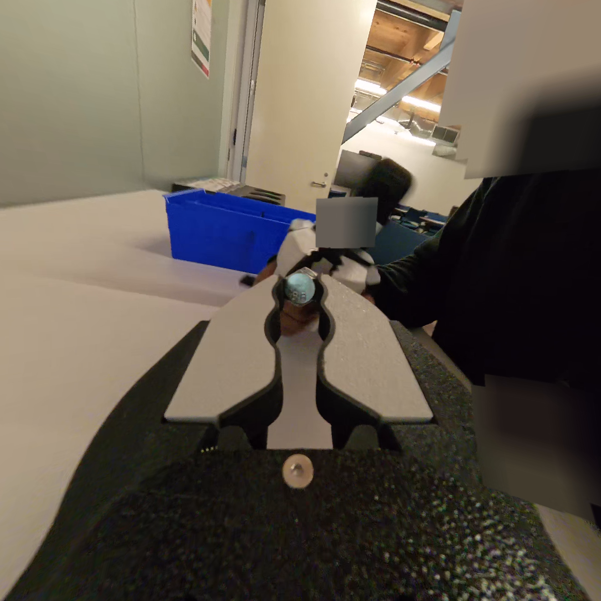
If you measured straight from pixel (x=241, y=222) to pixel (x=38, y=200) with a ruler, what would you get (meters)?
0.490
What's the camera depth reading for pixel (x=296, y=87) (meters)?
2.376
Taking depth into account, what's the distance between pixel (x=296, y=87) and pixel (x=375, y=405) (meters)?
3.079
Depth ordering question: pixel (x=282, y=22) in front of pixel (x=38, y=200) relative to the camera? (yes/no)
no
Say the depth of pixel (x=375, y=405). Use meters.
0.067
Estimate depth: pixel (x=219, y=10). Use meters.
1.353
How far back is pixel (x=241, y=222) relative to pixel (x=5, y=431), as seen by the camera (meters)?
0.249
